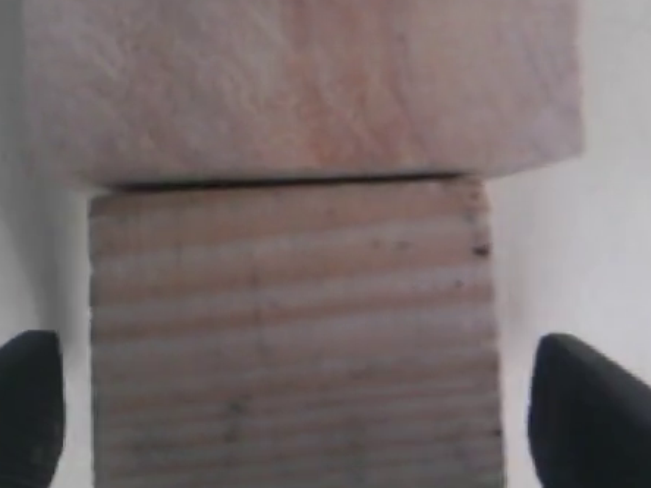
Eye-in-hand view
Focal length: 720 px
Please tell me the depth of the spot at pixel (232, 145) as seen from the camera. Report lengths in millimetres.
Looking through the camera, the spot at pixel (232, 145) is about 80 millimetres away.
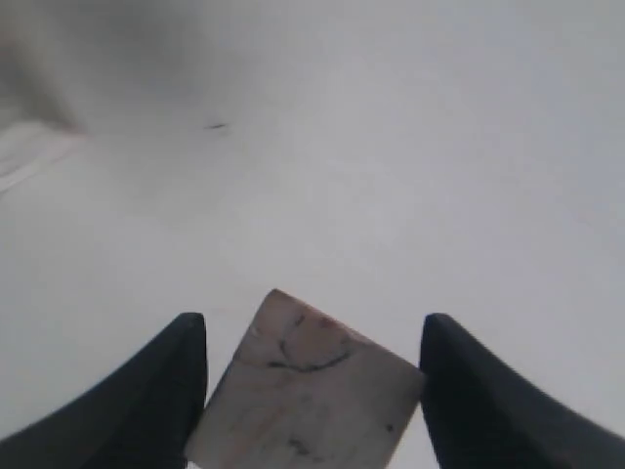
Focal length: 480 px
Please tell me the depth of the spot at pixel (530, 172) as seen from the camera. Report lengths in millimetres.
Looking through the camera, the spot at pixel (530, 172) is about 216 millimetres away.
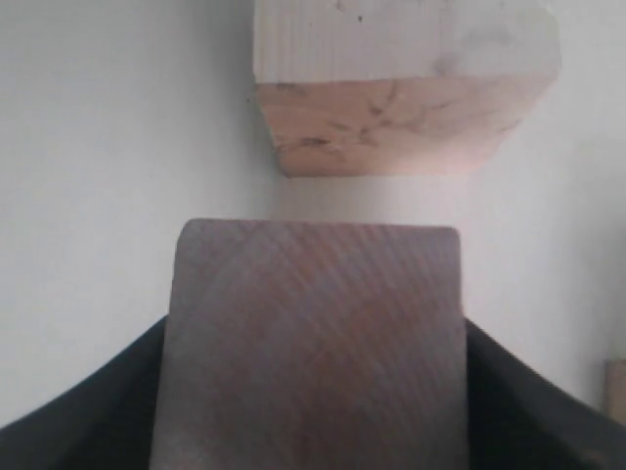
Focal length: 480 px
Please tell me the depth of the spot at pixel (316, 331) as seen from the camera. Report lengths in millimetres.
Looking through the camera, the spot at pixel (316, 331) is about 89 millimetres away.
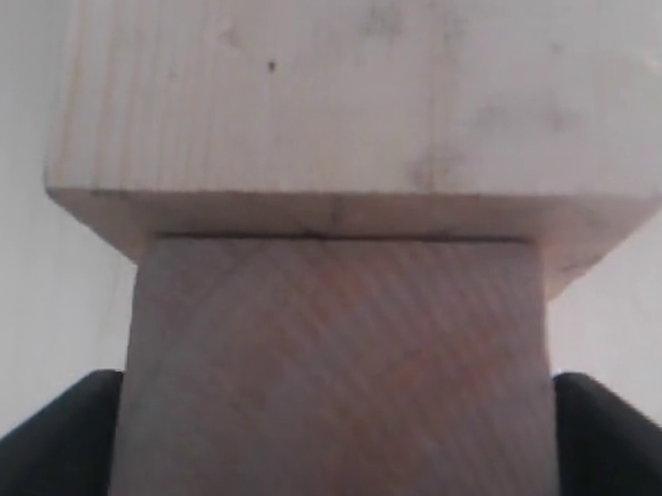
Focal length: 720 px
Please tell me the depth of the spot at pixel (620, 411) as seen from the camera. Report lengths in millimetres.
Looking through the camera, the spot at pixel (620, 411) is about 102 millimetres away.
